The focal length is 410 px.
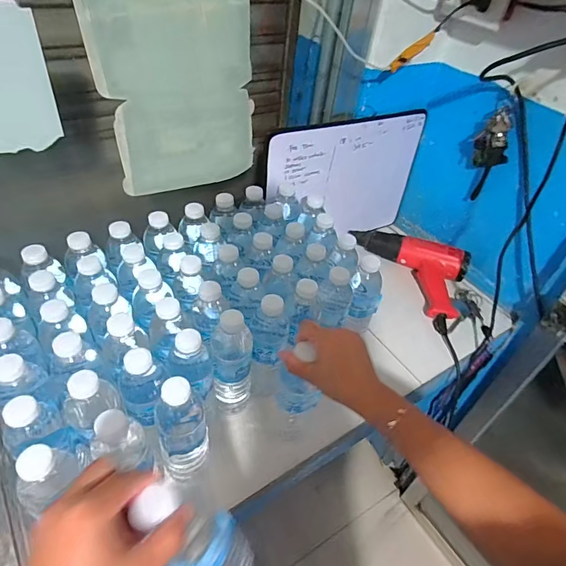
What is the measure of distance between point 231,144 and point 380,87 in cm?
31.6

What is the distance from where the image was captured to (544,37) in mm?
655

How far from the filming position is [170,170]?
0.675 meters

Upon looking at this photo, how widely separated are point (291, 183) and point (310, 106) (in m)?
0.221

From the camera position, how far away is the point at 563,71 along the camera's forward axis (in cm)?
66.1

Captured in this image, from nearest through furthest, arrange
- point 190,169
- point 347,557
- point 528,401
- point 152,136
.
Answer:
point 152,136 → point 190,169 → point 347,557 → point 528,401

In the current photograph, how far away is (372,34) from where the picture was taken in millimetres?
704

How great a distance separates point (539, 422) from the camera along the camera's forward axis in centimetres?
175.5

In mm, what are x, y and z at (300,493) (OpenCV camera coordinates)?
(56, 656, 1276)

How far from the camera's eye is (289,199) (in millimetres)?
796

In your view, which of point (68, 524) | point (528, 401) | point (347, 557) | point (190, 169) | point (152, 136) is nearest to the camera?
point (68, 524)

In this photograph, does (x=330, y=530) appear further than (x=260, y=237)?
Yes

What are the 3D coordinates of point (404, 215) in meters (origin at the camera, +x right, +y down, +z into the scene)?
(0.306, -0.170, 1.032)

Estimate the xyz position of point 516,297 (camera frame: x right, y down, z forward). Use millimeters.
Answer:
(484, 31, 846)

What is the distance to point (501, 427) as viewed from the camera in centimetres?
152.4

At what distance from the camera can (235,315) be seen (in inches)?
20.89

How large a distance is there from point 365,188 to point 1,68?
68.6cm

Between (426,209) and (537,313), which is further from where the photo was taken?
(426,209)

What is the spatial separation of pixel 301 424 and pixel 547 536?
0.356m

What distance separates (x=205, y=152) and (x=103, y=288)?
289mm

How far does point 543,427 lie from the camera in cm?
176.3

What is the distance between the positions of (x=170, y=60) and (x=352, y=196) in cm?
48.4

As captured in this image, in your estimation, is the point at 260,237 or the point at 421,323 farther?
the point at 421,323
